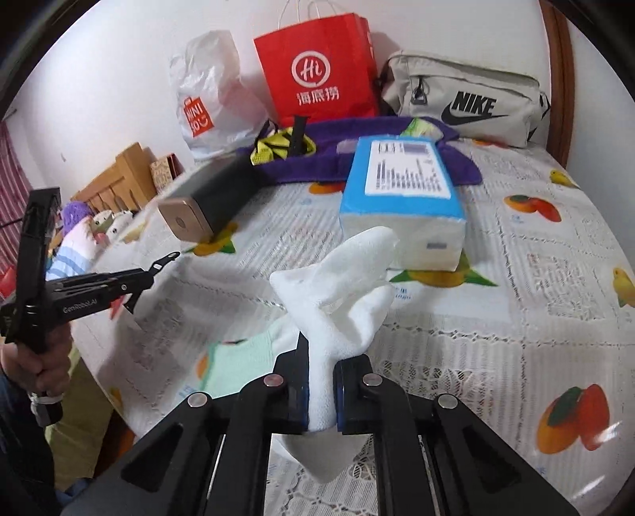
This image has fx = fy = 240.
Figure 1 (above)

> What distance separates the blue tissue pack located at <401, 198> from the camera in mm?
158
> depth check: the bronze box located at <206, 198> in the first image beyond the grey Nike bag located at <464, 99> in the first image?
no
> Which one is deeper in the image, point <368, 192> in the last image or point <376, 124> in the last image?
point <376, 124> in the last image
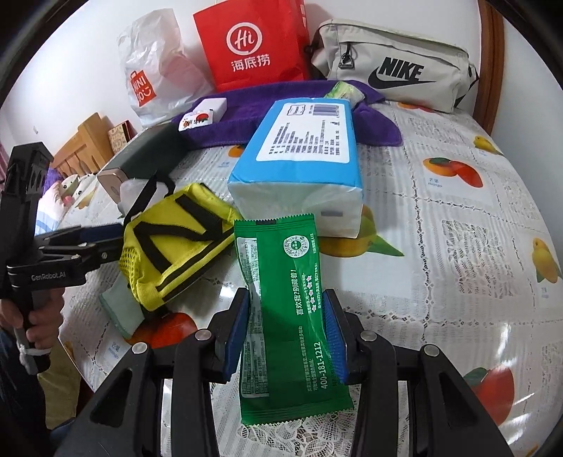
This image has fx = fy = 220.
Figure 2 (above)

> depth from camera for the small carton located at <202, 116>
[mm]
312
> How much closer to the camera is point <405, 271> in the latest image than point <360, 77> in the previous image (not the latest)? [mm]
232
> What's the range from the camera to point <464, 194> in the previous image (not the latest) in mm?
244
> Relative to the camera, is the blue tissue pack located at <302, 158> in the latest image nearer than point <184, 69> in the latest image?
yes
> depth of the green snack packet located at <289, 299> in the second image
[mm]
118
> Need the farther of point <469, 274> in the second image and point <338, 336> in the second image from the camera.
point <469, 274> in the second image
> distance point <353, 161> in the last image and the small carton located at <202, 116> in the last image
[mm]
308
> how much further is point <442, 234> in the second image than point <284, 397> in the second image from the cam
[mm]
65
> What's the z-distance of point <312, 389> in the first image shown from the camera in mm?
79
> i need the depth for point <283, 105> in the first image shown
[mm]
464
